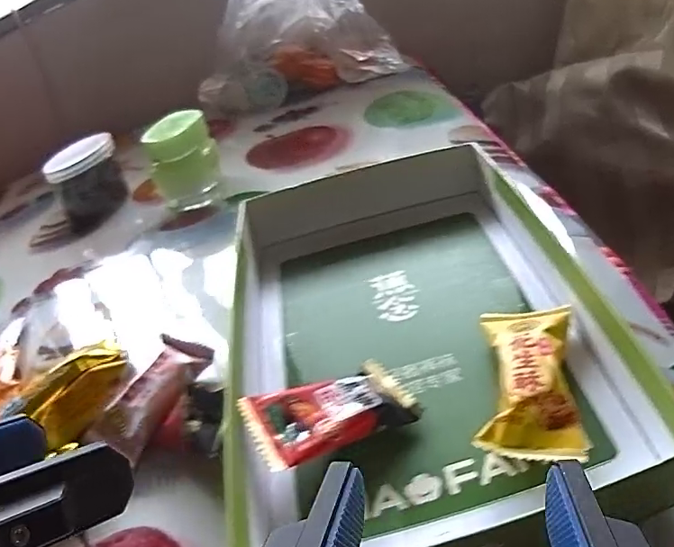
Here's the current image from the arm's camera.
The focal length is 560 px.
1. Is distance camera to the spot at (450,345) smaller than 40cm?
Yes
